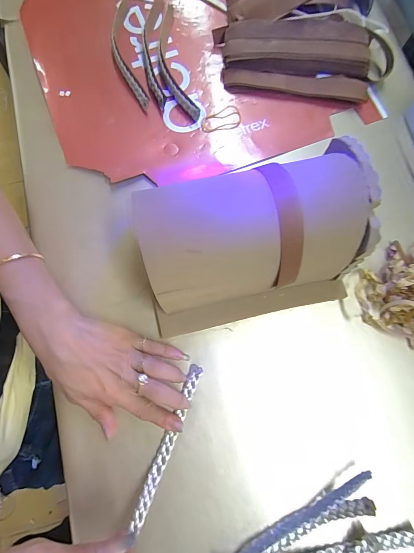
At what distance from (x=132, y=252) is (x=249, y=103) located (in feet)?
0.812

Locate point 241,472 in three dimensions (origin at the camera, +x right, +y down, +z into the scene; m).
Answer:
(0.034, 0.196, 0.292)

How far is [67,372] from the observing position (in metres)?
0.266

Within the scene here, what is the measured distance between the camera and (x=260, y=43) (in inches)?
14.10

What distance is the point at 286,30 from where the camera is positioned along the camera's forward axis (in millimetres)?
356

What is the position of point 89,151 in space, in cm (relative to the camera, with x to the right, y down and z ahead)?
(-14.7, -15.6, 35.2)

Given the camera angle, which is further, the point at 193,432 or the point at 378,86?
the point at 378,86

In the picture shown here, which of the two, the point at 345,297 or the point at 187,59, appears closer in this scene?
the point at 345,297

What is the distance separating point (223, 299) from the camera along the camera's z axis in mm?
309

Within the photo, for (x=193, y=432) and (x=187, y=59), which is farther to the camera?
(x=187, y=59)

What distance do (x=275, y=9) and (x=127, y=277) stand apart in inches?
16.03

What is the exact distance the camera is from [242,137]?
1.184ft

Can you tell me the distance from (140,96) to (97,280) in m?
0.242

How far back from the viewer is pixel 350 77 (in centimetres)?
36.7

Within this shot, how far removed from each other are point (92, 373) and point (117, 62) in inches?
15.12

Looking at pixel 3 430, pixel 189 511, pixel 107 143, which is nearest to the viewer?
pixel 189 511

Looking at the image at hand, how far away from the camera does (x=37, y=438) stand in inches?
13.51

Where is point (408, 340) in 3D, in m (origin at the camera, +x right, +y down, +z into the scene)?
(0.220, 0.070, 0.321)

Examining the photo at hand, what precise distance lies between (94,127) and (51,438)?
393 mm

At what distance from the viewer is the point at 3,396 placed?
0.309 meters

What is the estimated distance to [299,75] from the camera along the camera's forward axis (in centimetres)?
37.1

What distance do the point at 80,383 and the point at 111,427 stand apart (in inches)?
2.14

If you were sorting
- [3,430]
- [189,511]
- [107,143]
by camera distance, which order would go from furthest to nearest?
[107,143], [3,430], [189,511]
